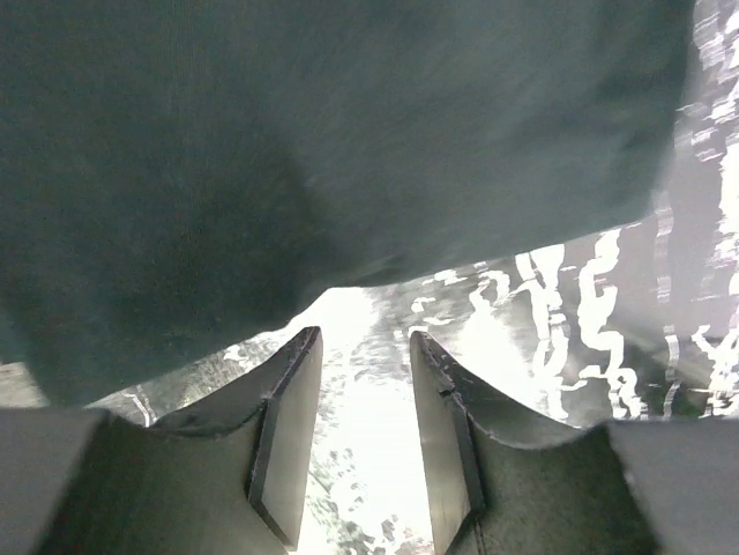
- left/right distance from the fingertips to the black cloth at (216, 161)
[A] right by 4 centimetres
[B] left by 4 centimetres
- [B] left by 4 centimetres
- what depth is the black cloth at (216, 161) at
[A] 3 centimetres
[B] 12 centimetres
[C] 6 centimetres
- [B] 12 centimetres
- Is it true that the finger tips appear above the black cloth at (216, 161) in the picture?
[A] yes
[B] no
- [B] no
